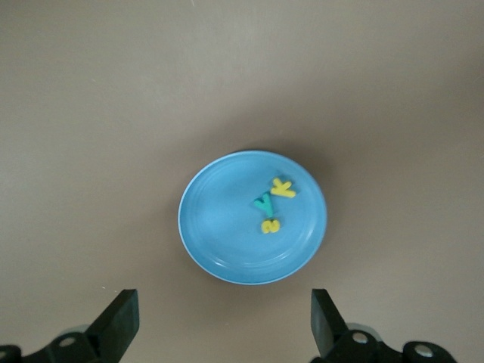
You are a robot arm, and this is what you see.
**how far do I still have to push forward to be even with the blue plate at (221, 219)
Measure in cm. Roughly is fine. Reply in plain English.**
Close to 24 cm.

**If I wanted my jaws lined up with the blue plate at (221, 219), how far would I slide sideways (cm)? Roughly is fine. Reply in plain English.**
2 cm left, roughly.

